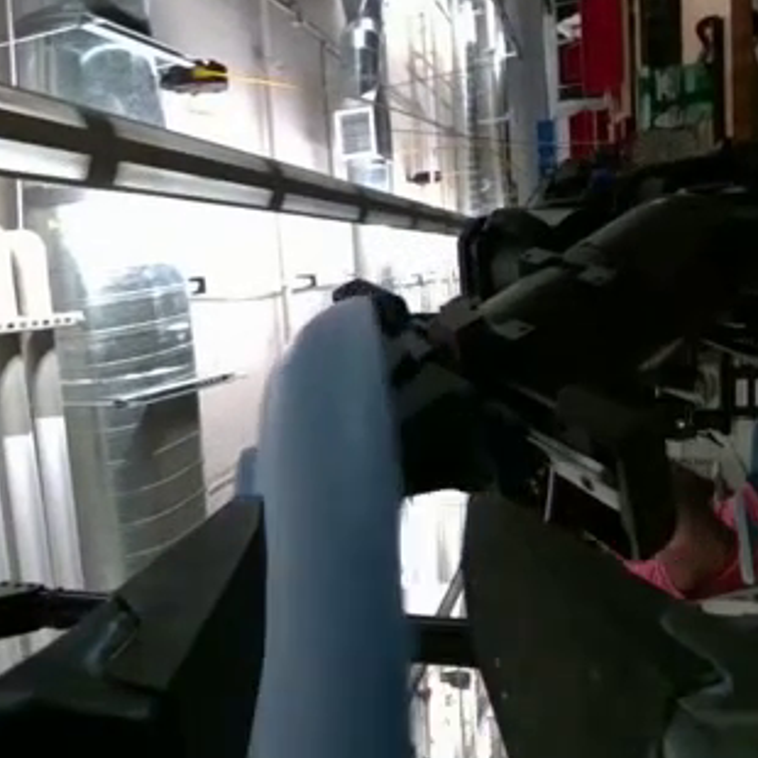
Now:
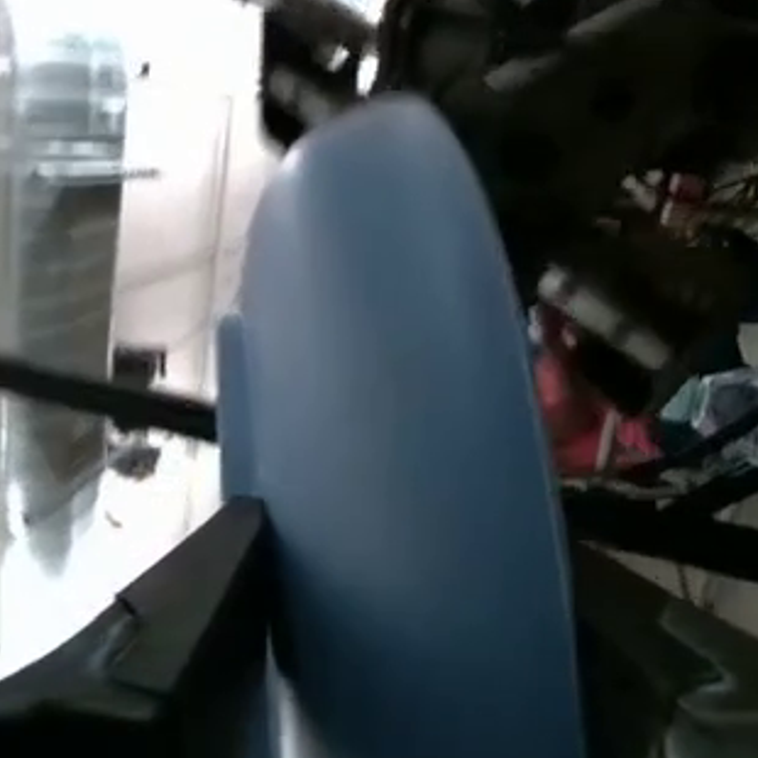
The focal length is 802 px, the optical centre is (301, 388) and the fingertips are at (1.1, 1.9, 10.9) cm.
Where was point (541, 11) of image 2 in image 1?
[575, 222]
